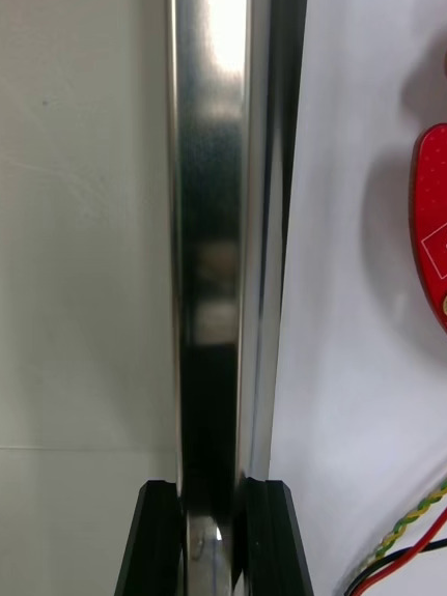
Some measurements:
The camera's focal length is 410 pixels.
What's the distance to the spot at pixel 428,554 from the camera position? 127 millimeters.
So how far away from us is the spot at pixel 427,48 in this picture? 79 millimeters.
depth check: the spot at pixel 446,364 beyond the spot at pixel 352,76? Yes.
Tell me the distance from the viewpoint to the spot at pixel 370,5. 77 millimeters.
